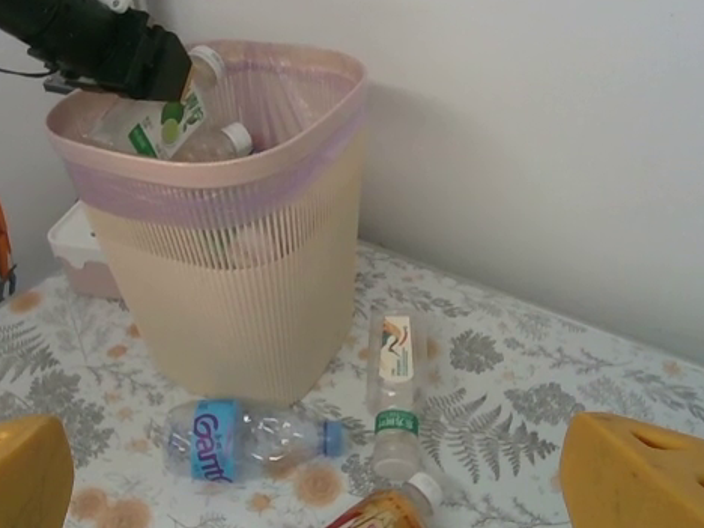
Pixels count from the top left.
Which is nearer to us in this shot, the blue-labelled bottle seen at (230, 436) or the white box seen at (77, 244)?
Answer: blue-labelled bottle
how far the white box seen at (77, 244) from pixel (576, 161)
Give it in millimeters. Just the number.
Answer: 590
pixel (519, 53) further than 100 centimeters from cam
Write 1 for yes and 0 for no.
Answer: 0
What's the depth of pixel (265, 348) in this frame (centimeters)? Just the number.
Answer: 54
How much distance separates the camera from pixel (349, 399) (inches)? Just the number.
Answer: 24
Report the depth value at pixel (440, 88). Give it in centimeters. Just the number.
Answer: 69
